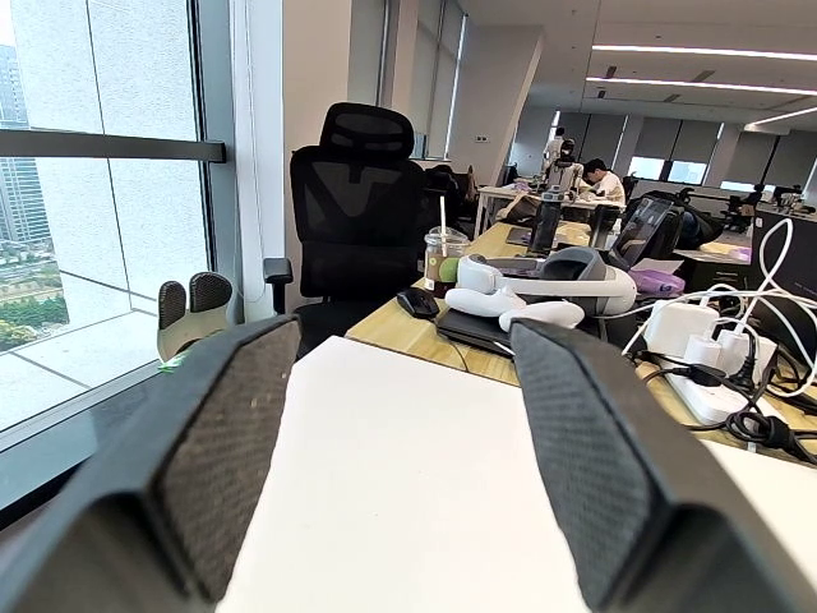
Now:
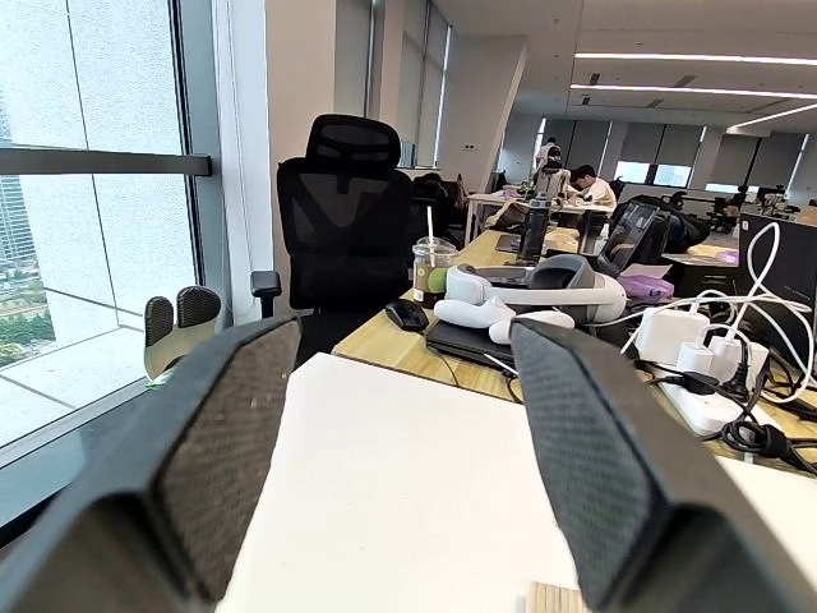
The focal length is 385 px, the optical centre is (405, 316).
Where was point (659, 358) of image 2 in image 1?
[667, 350]
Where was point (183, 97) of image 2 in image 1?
[198, 84]
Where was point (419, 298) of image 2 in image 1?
[430, 287]
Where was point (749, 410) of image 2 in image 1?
[755, 402]
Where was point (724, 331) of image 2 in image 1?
[733, 325]
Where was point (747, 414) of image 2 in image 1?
[752, 406]
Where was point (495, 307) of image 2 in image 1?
[506, 296]
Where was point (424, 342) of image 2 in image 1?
[435, 329]
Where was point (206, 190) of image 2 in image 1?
[219, 177]
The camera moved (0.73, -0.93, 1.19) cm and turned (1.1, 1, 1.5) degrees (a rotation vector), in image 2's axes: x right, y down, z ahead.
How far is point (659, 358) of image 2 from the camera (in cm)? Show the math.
Match in image 1: (667, 350)
Lens distortion: small
Without the rotation = (667, 350) rotated by (-1.1, -1, -1.5) degrees = (659, 350)
Parallax in y = 350 - 358 = -8 px, too small to triangulate
Depth by eye ≈ 56.8 cm
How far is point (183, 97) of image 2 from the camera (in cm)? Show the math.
Match in image 1: (198, 84)
Lens distortion: small
Without the rotation = (198, 84) rotated by (-1.1, -1, -1.5) degrees = (186, 97)
Parallax in x = 186 - 183 = 3 px, too small to triangulate
Depth by eye ≈ 141.8 cm
